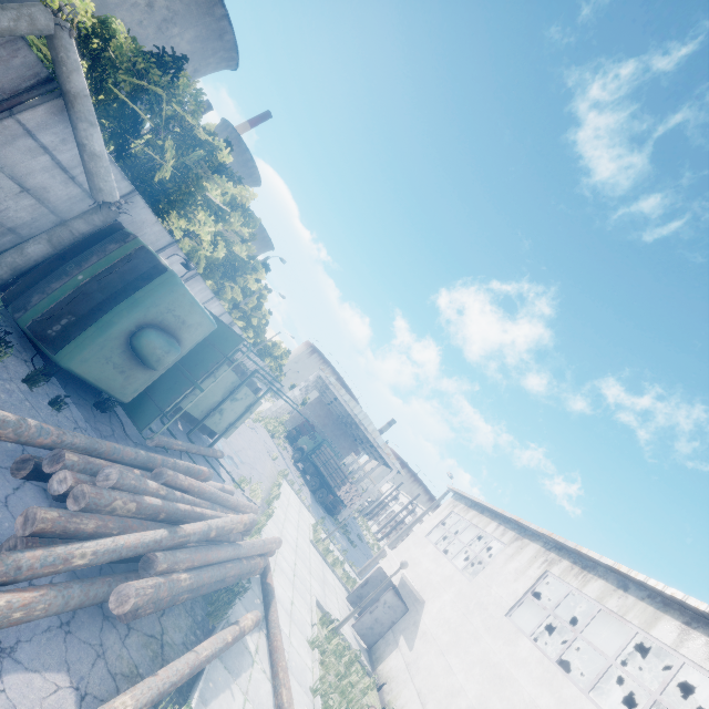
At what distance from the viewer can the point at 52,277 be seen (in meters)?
7.46

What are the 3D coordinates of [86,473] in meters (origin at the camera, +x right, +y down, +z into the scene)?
(-3.98, 1.77, 5.27)

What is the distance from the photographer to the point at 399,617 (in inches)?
583

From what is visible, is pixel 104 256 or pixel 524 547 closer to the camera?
pixel 104 256

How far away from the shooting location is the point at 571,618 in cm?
2030

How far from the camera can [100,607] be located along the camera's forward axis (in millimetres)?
4797

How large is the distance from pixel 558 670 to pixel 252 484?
1229 cm

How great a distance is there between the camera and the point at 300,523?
19734mm

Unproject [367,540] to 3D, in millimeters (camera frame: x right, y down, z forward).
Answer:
(1933, 28151, 53781)

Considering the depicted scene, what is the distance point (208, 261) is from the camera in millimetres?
16422

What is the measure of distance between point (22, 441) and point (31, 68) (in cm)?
641

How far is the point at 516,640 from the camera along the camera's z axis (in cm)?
1049

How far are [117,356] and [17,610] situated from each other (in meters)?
4.87

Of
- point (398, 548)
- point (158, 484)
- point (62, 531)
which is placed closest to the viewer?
point (62, 531)

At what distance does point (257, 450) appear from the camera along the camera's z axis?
2303 cm

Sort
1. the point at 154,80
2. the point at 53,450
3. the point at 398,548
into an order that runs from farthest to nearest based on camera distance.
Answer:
the point at 398,548 > the point at 154,80 > the point at 53,450

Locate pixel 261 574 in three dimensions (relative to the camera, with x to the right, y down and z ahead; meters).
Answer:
(-2.59, 6.16, 9.93)

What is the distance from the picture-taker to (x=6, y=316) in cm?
752

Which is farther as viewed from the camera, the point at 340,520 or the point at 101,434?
the point at 340,520

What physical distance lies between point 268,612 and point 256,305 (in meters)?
44.3

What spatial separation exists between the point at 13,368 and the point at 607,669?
1440 cm

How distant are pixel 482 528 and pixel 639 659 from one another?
841cm

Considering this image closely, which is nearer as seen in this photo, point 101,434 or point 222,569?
point 222,569
